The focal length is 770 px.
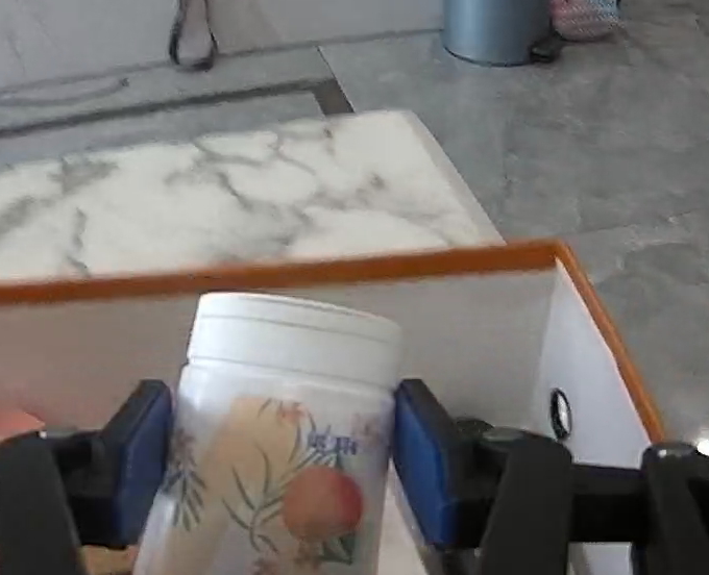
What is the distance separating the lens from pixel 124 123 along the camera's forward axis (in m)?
1.508

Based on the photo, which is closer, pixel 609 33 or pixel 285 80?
pixel 285 80

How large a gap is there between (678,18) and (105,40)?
1.484 meters

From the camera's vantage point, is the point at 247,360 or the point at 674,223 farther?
the point at 674,223

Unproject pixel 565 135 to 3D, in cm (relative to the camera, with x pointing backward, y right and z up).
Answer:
(-142.4, 40.1, 27.9)

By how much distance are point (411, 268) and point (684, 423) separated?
2.368 ft

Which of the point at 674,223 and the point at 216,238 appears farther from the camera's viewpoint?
the point at 674,223

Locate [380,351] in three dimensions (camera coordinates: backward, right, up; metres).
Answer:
(-0.135, 0.004, -0.011)

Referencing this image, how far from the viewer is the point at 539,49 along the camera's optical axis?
1.665 meters

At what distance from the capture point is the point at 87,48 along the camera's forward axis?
163.8 centimetres

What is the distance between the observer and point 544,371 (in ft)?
1.114

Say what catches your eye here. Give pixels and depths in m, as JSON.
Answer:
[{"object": "orange box", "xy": [599, 347], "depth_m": 0.274}, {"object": "white jar", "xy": [284, 441], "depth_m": 0.124}]

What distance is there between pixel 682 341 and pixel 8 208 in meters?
0.848

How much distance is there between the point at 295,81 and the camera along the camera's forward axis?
63.59 inches

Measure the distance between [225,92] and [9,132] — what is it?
1.532ft

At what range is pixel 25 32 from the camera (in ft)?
5.162

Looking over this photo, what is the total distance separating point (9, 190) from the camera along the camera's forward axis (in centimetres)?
56.2

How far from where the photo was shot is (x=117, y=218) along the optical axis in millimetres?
529
